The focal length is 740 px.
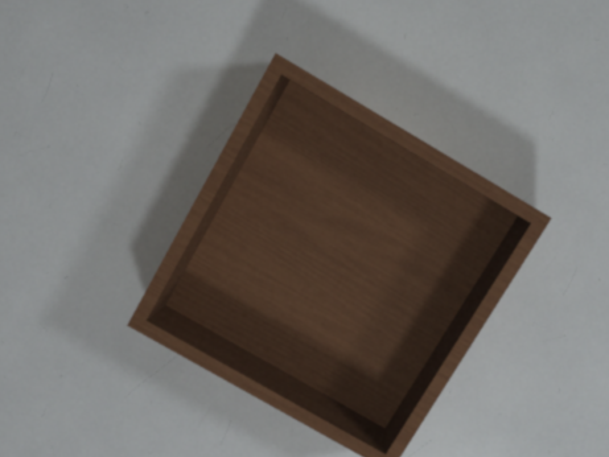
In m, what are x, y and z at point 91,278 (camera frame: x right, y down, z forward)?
(-0.122, 0.029, 0.438)

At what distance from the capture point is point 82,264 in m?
0.44

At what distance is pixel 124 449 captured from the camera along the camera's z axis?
450mm

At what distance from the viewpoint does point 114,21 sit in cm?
41.9

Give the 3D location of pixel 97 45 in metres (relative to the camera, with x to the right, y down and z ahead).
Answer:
(-0.113, -0.100, 0.422)

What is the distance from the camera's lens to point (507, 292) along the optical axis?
41.6cm

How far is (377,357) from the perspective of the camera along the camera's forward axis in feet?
1.39

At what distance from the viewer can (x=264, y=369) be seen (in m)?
0.42

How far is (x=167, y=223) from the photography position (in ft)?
1.41

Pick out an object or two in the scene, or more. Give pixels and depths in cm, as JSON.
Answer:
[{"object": "tray", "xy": [336, 264], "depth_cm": 42.1}]

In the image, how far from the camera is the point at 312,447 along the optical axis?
43.8 cm

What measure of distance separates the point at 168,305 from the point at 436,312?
15.5cm
